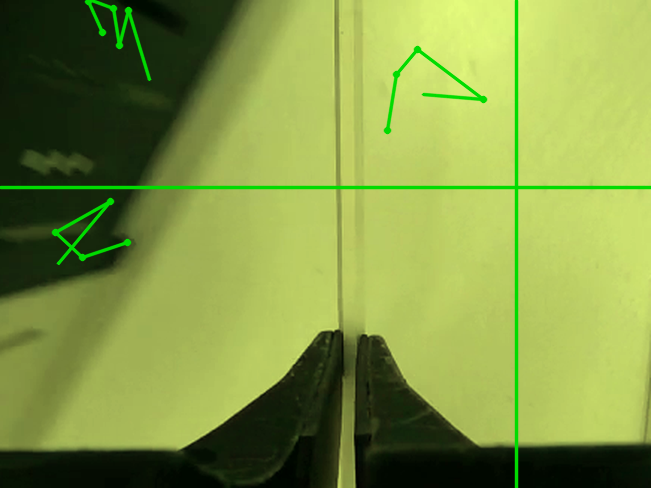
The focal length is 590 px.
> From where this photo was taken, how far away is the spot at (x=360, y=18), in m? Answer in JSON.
{"answer_m": 0.269}
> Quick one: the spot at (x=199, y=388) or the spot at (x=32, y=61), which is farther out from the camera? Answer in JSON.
{"answer": "spot at (x=199, y=388)"}
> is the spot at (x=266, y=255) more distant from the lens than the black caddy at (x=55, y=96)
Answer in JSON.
{"answer": true}
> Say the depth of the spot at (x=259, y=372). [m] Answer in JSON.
{"answer_m": 0.300}
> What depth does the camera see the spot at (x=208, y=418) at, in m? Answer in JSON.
{"answer_m": 0.311}
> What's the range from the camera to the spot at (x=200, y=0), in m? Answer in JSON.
{"answer_m": 0.223}
